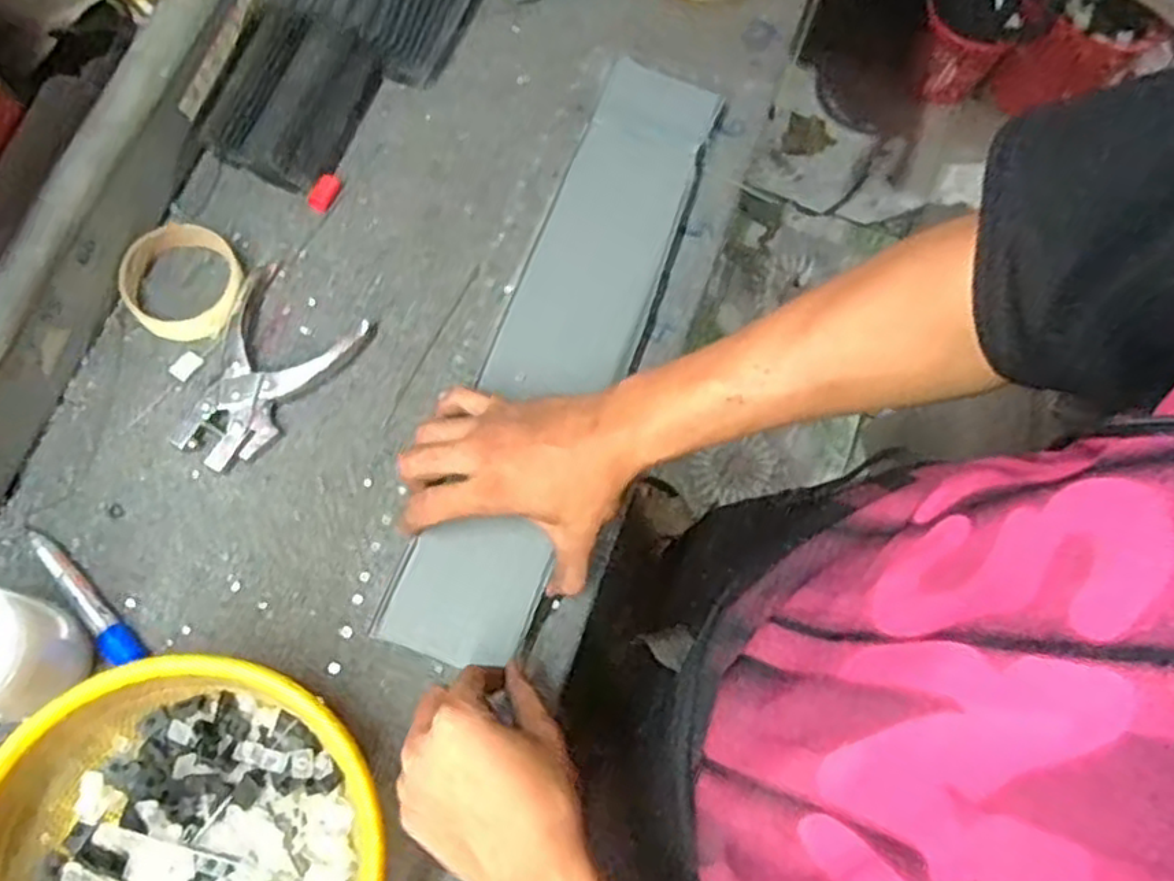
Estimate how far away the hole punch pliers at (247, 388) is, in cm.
62.5
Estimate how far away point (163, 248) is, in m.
0.628
